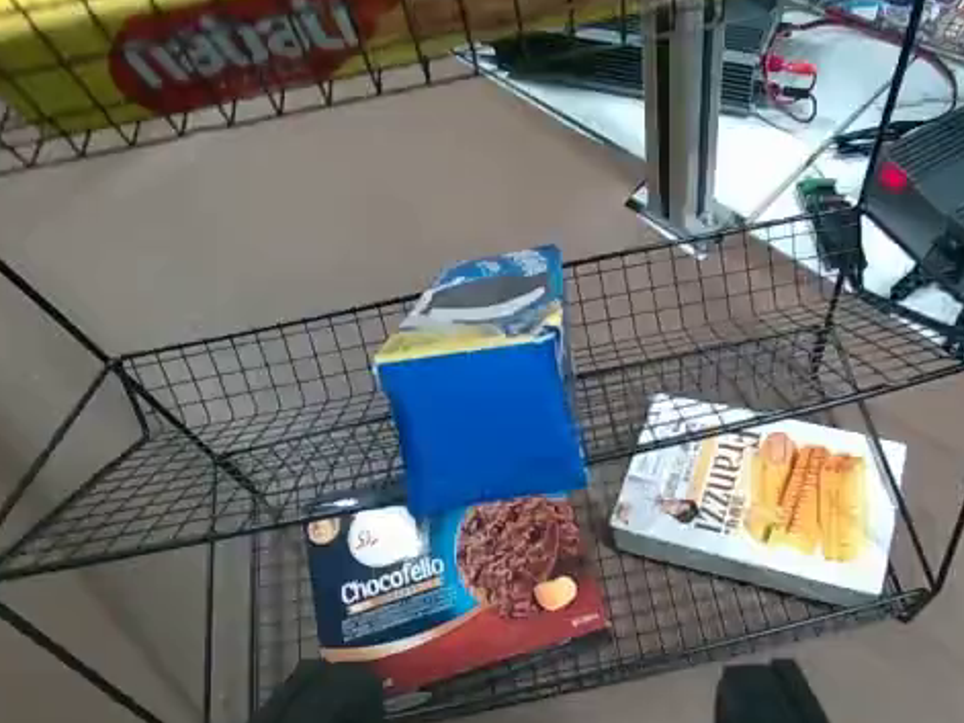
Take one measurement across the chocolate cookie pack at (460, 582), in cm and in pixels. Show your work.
Physical size ≈ 15.3 cm
Endpoints: (316, 601), (586, 567)
Size in pixels = sqrt((586 - 316)^2 + (601 - 567)^2) = 272 px
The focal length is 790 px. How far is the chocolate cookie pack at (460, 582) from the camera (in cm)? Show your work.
Depth = focal length * physical size / size in pixels = 790 * 15.3 / 272 = 44.4 cm
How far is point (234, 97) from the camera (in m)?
0.20
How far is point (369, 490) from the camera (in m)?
0.48
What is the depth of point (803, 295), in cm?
59.6
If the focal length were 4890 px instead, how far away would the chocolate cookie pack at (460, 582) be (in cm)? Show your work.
Depth = focal length * physical size / size in pixels = 4890 * 15.3 / 272 = 275.1 cm
